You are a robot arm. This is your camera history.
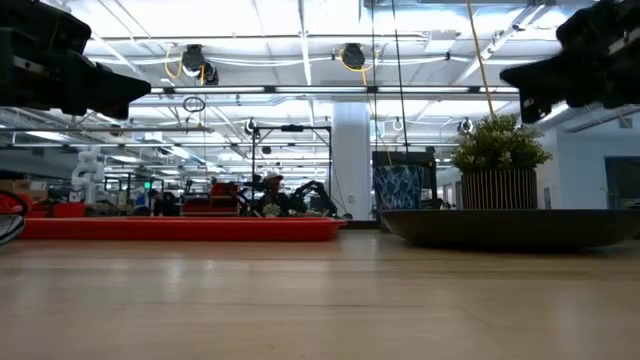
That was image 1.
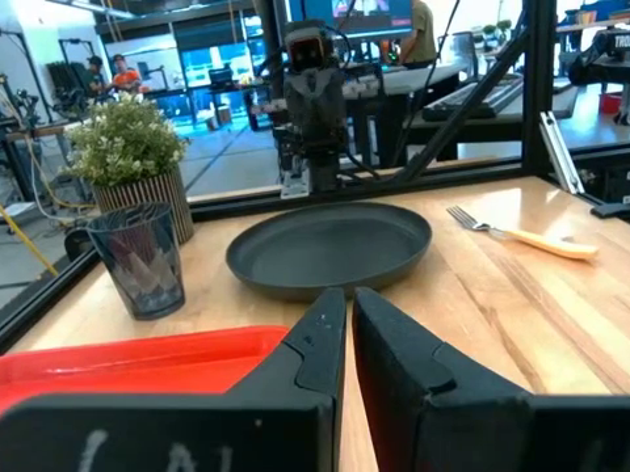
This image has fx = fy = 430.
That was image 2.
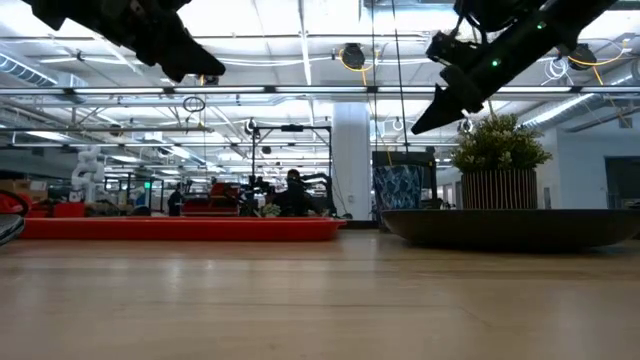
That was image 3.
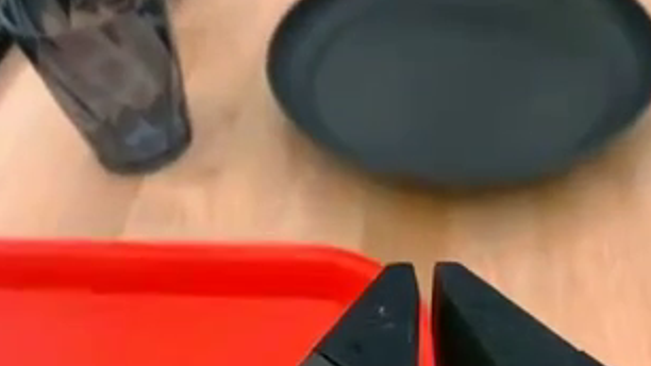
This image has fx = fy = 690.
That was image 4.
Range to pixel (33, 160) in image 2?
about 408.1 cm

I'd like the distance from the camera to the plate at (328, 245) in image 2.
about 56.5 cm

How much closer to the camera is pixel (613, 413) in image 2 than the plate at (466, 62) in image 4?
43.0 cm

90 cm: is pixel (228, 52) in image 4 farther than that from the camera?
no

